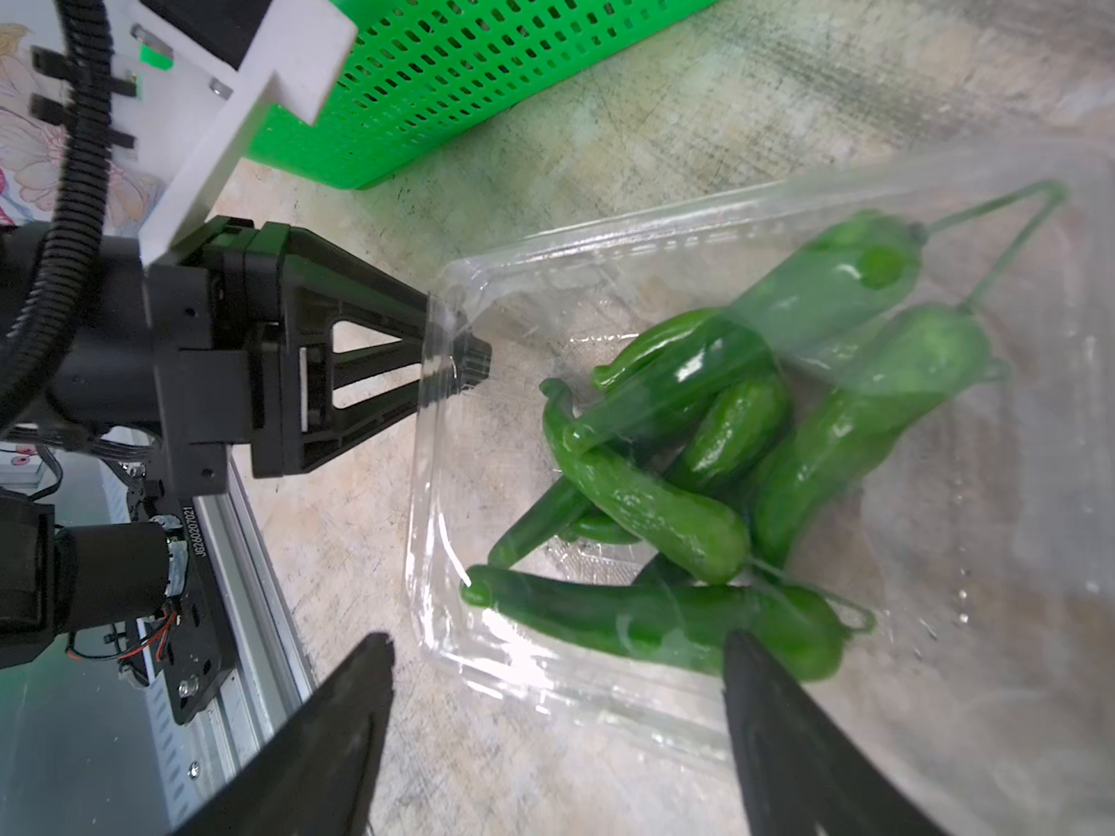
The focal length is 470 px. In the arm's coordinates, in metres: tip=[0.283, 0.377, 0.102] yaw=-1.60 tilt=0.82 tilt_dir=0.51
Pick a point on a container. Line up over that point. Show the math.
Container: pixel (1015, 694)
Going straight down, the gripper lands at: (631, 624)
Gap right in the image ≈ 0.090 m
Gap up in the image ≈ -0.015 m
Image right, in the arm's axes = (cos(yaw), sin(yaw)) = (cos(-1.60), sin(-1.60)) = (-0.029, -1.000)
Image up, in the arm's axes = (-sin(yaw), cos(yaw)) = (1.000, -0.029)
Move = gap right * image right + gap up * image up = 0.090 * (-0.029, -1.000) + (-0.015) * (1.000, -0.029) = (-0.018, -0.090) m
New position = tip + move = (0.283, 0.377) + (-0.018, -0.090) = (0.265, 0.287) m
Distance to move = sqrt((-0.018)^2 + (-0.090)^2) = 0.092 m
Lined up to begin with (within 0.02 m)? 0.092 >= 0.02, so no
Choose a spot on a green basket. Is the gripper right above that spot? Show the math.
Green basket: pixel (449, 62)
Going straight down, the gripper lands at: (631, 624)
Gap right in the image ≈ -0.077 m
Gap up in the image ≈ 0.210 m
Image right, in the arm's axes = (cos(yaw), sin(yaw)) = (cos(-1.60), sin(-1.60)) = (-0.029, -1.000)
Image up, in the arm's axes = (-sin(yaw), cos(yaw)) = (1.000, -0.029)
Move = gap right * image right + gap up * image up = -0.077 * (-0.029, -1.000) + 0.210 * (1.000, -0.029) = (0.212, 0.071) m
New position = tip + move = (0.283, 0.377) + (0.212, 0.071) = (0.495, 0.448) m
Distance to move = sqrt(0.212^2 + 0.071^2) = 0.224 m
Lined up (within 0.02 m)? 0.224 >= 0.02, so no
